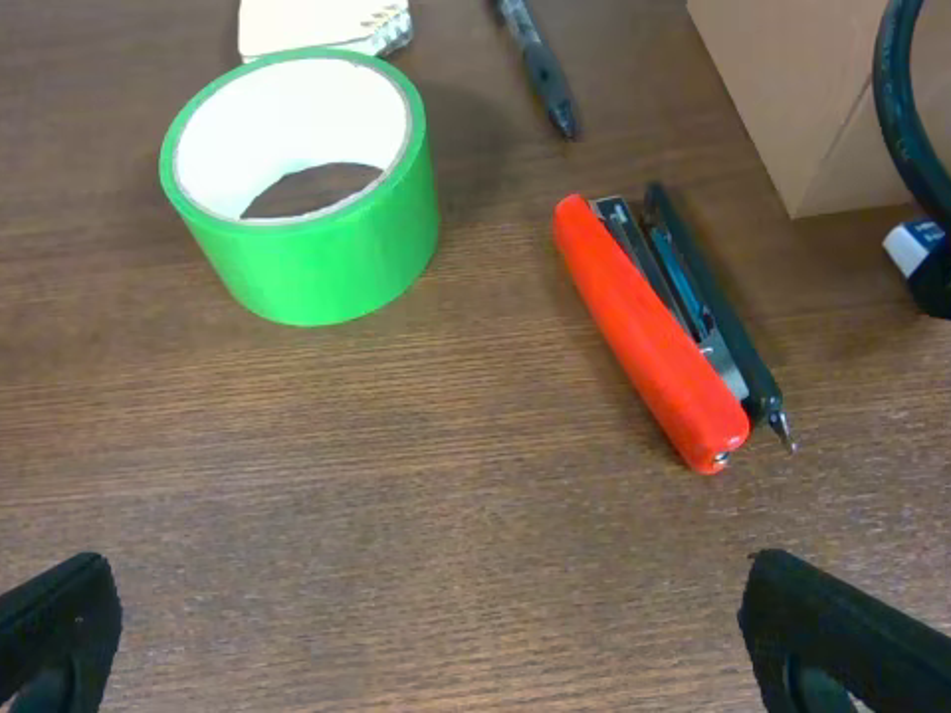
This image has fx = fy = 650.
1. Which way should the gripper drift, right or left, to bump into the green tape roll?
Left
2. To bring the green tape roll to the middle of the view, should the viewport pan left or right?
Left
